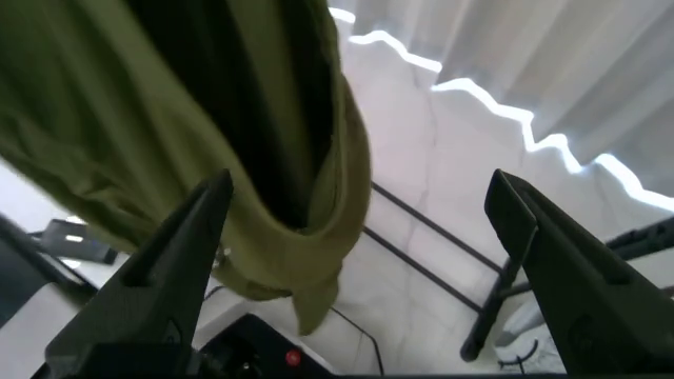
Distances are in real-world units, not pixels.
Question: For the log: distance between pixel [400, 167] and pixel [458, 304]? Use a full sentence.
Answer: In the real scene, pixel [400, 167] and pixel [458, 304] are separated by 47.5 centimeters, point to point.

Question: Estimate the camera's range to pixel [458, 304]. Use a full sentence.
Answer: Relative to the camera, pixel [458, 304] sits at a depth of 98.7 centimeters.

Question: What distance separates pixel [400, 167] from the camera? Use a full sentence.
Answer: Pixel [400, 167] is at a depth of 118.3 centimeters.

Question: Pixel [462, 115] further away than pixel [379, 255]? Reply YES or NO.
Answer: YES

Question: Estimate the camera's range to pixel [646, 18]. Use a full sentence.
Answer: Relative to the camera, pixel [646, 18] sits at a depth of 84.3 centimeters.

